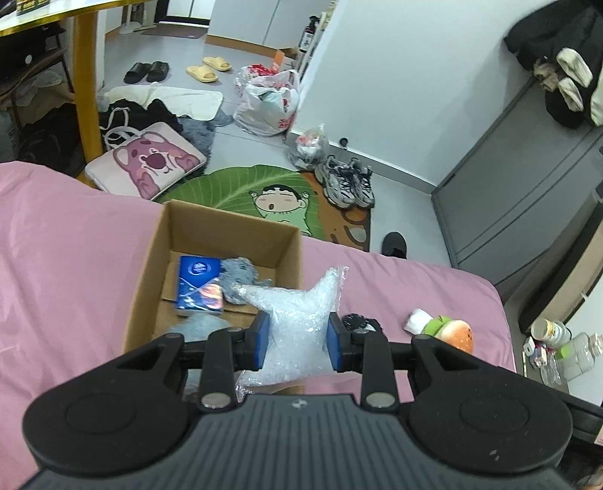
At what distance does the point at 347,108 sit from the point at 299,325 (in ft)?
4.034

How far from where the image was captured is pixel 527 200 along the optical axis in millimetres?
877

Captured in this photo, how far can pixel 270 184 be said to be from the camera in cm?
109.8

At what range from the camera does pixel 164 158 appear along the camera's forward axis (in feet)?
2.848

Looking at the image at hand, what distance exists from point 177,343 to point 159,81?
172.7 cm

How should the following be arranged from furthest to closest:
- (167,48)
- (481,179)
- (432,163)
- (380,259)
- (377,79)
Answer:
(167,48) → (432,163) → (481,179) → (377,79) → (380,259)

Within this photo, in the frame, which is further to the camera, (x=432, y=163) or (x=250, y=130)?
(x=432, y=163)

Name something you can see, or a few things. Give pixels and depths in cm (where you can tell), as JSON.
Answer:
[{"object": "clear plastic bag", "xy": [294, 320]}, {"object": "cardboard box", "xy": [226, 230], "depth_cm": 30.4}]

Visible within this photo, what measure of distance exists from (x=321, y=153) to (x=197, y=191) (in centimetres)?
55.0

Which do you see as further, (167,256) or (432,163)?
(432,163)

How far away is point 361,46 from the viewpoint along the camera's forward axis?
0.884 meters

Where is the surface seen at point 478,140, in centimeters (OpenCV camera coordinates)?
(94.6, -59.0, 117.4)

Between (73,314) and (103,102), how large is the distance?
1.177m

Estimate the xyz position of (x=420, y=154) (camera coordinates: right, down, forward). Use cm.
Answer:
(63.7, -51.2, 131.5)

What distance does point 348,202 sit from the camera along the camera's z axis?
112.7cm

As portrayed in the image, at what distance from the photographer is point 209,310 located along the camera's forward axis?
0.289 meters

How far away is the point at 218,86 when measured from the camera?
1370mm

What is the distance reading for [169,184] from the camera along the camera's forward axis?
2.834ft
